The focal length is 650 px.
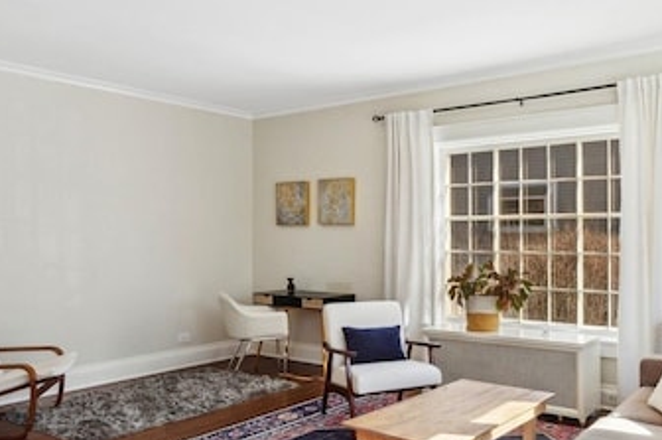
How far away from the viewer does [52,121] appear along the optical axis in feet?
18.7

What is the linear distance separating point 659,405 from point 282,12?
2987 millimetres

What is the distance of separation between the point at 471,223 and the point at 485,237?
0.18 metres

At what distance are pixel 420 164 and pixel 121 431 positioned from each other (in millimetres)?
3049

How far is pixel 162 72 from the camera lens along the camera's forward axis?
548 centimetres

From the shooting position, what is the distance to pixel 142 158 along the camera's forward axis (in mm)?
6279

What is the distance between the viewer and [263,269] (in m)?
7.08

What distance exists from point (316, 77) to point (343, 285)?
6.55 ft

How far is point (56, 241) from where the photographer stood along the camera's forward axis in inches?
225

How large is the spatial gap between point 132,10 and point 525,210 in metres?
3.15

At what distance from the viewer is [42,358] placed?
5041 mm

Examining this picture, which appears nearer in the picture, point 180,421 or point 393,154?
point 180,421

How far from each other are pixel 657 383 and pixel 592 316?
4.66 ft

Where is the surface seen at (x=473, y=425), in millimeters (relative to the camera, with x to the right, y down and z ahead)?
(675, 966, 2981)

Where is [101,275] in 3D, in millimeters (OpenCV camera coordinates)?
(-1958, 488, 5978)

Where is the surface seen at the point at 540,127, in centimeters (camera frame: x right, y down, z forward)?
(164, -72, 492)

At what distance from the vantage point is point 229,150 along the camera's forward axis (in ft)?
22.9

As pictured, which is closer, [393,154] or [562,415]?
[562,415]

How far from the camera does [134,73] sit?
5.59 meters

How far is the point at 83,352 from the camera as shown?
5.82 metres

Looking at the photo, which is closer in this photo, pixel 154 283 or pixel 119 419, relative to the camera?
pixel 119 419

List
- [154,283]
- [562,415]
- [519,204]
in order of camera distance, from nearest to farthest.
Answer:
[562,415], [519,204], [154,283]

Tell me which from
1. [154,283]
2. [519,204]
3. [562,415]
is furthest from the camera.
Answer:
[154,283]
